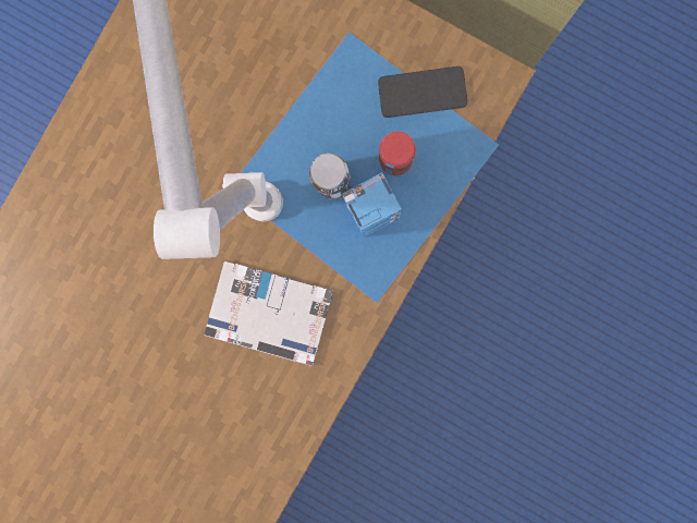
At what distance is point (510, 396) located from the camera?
1.929 metres

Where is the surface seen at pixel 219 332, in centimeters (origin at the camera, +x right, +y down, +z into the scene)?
(-24.1, 13.3, 130.5)

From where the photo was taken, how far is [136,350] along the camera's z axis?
132.5 centimetres

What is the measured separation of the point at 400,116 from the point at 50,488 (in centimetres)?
96.6

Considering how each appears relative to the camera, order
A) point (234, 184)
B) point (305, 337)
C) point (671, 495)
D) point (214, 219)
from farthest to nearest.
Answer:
point (671, 495), point (305, 337), point (234, 184), point (214, 219)

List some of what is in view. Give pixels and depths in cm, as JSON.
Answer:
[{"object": "jar", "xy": [396, 153], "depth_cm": 119.4}, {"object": "book", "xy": [268, 313], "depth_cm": 130.2}, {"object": "phone", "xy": [423, 92], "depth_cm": 130.1}]

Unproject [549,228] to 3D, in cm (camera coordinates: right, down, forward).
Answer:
(55.6, -9.2, 193.4)

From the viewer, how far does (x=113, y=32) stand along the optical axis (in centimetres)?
134.0

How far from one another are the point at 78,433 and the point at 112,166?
51.2 cm

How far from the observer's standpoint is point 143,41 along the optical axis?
0.861 metres

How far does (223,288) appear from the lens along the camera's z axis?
1306 mm

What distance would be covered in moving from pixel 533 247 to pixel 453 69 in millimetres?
779

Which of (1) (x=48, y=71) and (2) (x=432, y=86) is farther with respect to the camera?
(1) (x=48, y=71)

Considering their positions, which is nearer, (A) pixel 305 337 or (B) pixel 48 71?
(A) pixel 305 337

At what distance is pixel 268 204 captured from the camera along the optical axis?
125.1 centimetres

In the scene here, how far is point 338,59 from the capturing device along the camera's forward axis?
1318 millimetres

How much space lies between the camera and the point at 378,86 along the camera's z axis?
51.43 inches

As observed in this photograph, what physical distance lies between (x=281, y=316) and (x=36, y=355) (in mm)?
478
